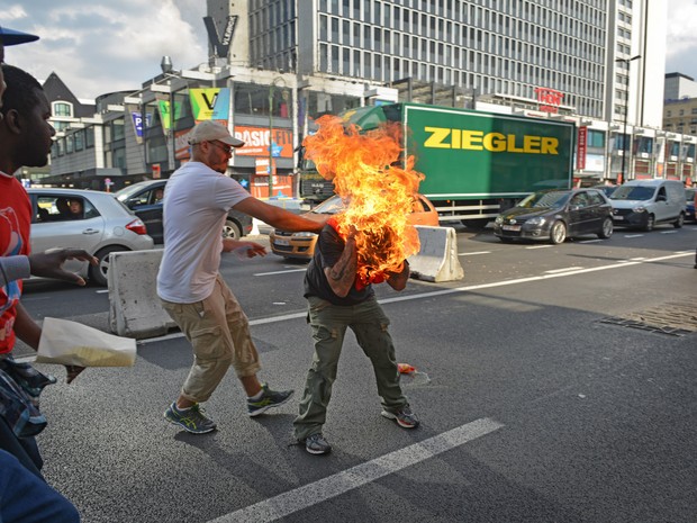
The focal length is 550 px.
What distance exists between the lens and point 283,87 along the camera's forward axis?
41.3 meters

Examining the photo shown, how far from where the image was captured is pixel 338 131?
3.54 m

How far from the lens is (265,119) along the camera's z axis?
4144 cm

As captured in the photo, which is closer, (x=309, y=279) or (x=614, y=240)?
(x=309, y=279)

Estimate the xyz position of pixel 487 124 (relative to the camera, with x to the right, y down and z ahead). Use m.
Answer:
(4.82, -4.76, 19.03)

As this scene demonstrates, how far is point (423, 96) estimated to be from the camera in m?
55.3

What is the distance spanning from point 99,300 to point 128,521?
6.27m

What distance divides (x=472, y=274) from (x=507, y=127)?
10.9 meters

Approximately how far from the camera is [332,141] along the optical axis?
11.4 ft

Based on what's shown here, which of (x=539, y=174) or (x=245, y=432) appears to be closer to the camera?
(x=245, y=432)

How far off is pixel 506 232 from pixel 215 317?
1394 centimetres

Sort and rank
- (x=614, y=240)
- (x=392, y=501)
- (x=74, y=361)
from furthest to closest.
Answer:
(x=614, y=240)
(x=392, y=501)
(x=74, y=361)

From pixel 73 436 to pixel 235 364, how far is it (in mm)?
1149

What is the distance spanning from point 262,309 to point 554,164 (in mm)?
17503

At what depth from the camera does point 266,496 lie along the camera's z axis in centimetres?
292

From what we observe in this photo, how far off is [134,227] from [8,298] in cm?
811

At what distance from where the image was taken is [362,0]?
7138cm

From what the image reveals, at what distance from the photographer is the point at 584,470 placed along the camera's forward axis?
320 cm

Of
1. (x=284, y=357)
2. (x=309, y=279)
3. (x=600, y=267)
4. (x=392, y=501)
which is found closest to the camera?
(x=392, y=501)

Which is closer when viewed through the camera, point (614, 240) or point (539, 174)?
point (614, 240)

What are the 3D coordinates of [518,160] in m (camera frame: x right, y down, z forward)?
(6.27, -3.73, 20.20)

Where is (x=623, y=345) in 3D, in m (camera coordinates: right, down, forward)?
(2.89, 0.89, 5.77)

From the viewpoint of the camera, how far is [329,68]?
224ft
